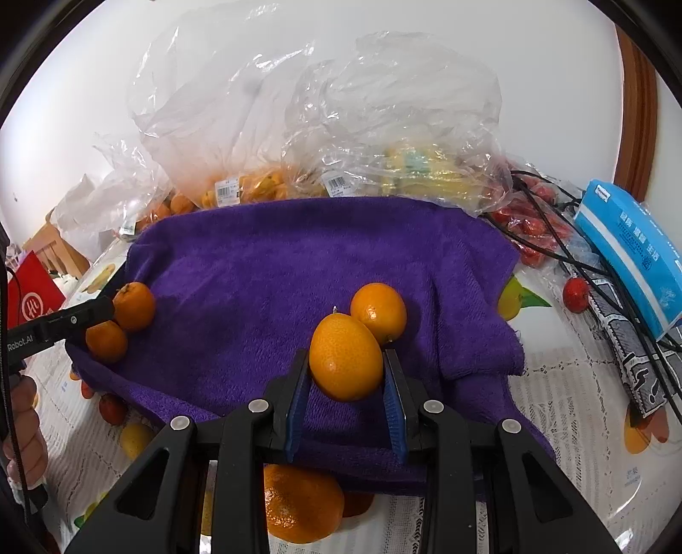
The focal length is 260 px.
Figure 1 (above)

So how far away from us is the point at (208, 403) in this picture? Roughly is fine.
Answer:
13 centimeters.
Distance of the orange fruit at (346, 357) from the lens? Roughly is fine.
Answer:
10 centimeters.
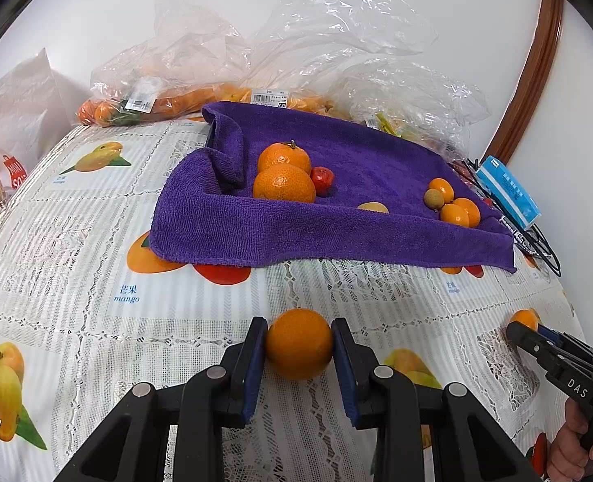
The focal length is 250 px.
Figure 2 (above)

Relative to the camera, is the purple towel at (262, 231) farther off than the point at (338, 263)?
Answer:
No.
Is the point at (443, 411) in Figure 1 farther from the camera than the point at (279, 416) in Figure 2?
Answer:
No.
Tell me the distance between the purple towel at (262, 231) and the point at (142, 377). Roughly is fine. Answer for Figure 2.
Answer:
10 centimeters.
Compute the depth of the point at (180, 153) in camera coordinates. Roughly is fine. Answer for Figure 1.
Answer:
22 centimeters.
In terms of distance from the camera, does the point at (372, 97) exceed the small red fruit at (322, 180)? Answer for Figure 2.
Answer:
Yes.
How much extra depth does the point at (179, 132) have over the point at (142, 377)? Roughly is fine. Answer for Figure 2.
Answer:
17 centimeters.
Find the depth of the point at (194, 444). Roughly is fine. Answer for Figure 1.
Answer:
6 centimeters.
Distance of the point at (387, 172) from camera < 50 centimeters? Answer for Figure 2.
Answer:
Yes.
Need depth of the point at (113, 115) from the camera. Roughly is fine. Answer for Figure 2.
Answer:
24 centimeters.
